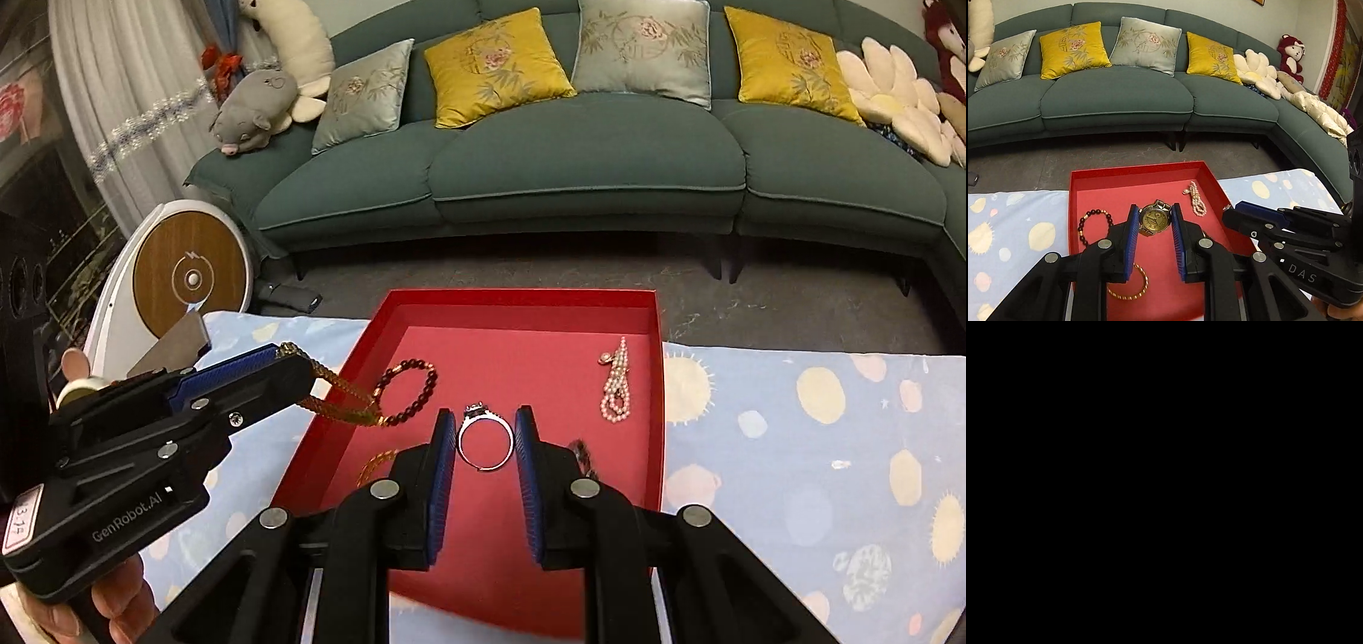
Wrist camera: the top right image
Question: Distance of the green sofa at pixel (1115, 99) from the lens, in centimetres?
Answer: 69.2 centimetres

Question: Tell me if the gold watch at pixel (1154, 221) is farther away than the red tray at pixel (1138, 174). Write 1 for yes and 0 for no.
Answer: 0

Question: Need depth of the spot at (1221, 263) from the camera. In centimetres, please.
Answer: 6.3 centimetres

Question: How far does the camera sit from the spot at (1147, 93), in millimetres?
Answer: 746 millimetres

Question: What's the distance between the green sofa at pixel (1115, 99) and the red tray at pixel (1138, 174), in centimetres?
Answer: 50.6 centimetres

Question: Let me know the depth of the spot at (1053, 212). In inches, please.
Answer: 9.4 inches

